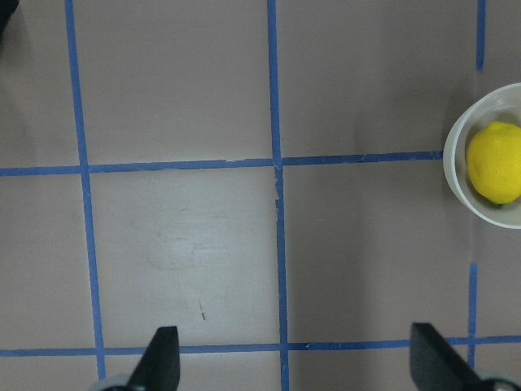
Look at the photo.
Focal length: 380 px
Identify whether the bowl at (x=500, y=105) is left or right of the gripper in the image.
Right
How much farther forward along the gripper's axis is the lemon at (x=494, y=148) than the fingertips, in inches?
Roughly 9.9 inches
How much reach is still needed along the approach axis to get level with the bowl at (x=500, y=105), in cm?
Roughly 29.8 centimetres
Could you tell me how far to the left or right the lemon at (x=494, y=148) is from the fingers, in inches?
Right 9.1 inches
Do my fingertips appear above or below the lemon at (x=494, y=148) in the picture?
Below
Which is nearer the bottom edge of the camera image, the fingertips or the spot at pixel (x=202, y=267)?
The fingertips
